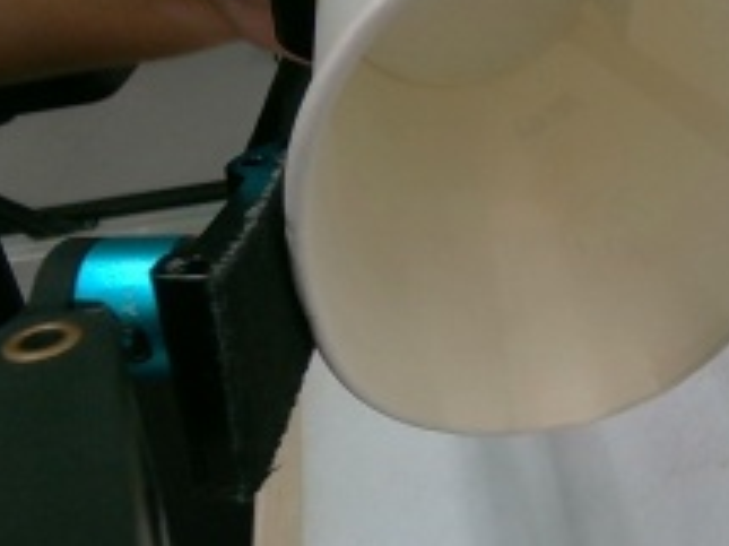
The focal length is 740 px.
Prompt: Estimate depth: the cup @ (557, 161).
Response: Approximately 12.7 cm.

Prompt: Work out how far the point at (547, 334) is from the camera's viewpoint.
Response: About 10.4 cm from the camera.

Prompt: When you look at this picture and think about how far things are from the camera, which would you say is nearer, the point at (364, 510) or the point at (483, 62)?
Response: That's the point at (483, 62).

Prompt: Estimate how far from the lens the point at (710, 449) is.
Response: That's 19.6 cm.

Prompt: What's the distance to the point at (103, 32) from the camera position?
Response: Estimated at 34.0 cm.

Prompt: How far does the point at (442, 330) lie from the point of view of this shot?
Response: The point at (442, 330) sits about 10.1 cm away.

Prompt: Depth estimate for the point at (574, 306), please.
Response: The depth is 10.6 cm.

